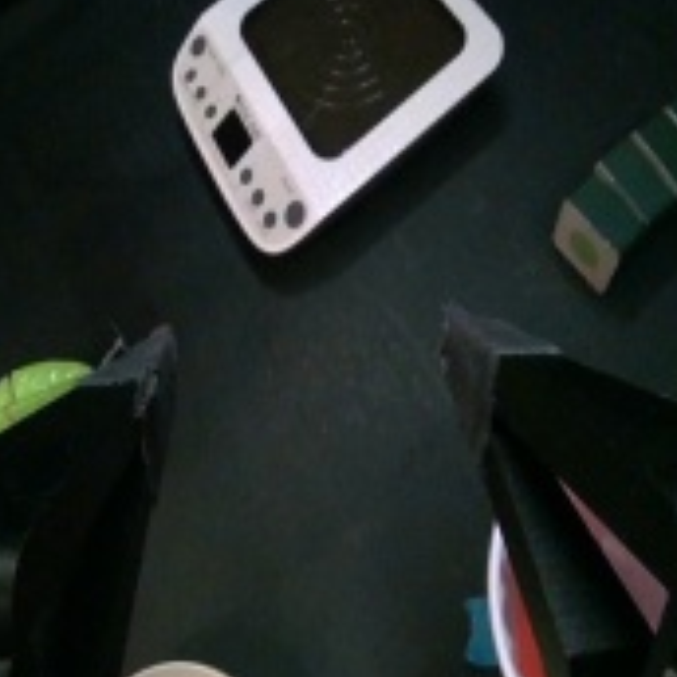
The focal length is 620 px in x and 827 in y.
please estimate depth for the point at (324, 21)
0.394 m
How far are the point at (155, 608) and the point at (13, 497) from each other?
0.283 m
What is the true 3D distance from the point at (194, 297) to the point at (324, 21)?
0.159 m
Depth reading at the point at (155, 608)?
0.339 m
From the camera, how far is the point at (631, 289)?
0.361 m
